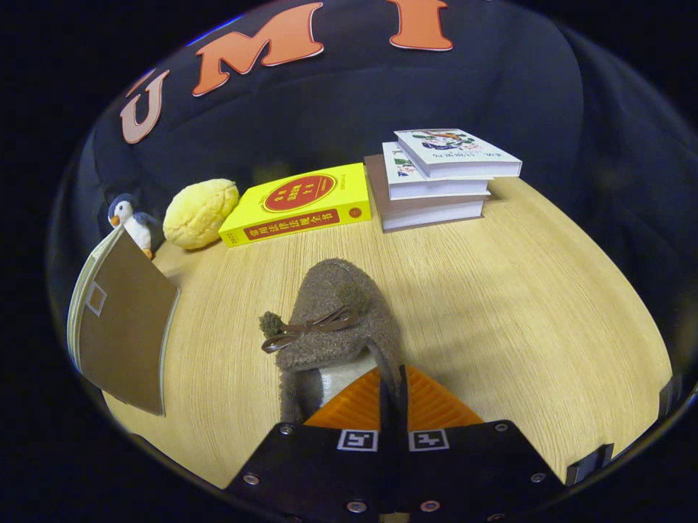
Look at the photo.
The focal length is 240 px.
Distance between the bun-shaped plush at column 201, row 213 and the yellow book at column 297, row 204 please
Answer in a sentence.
The direct distance between the bun-shaped plush at column 201, row 213 and the yellow book at column 297, row 204 works out to 17.9cm.

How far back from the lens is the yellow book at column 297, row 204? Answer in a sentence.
The yellow book at column 297, row 204 appears at a camera distance of 36.8cm.

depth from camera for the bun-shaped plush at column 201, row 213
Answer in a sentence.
Measured from the camera, the bun-shaped plush at column 201, row 213 is 35.4cm away.

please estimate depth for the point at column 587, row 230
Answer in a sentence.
Looking through the camera, the point at column 587, row 230 is about 58.9cm away.

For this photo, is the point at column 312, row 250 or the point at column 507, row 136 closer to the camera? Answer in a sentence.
Looking at the point at column 312, row 250 and the point at column 507, row 136, the camera sits closer to the point at column 312, row 250.

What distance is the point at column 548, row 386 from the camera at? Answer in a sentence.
The distance from the camera to the point at column 548, row 386 is 12.4cm.

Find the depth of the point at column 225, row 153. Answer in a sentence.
The point at column 225, row 153 appears at a camera distance of 52.5cm.

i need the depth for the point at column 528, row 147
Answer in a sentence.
The depth at the point at column 528, row 147 is 47.4cm.

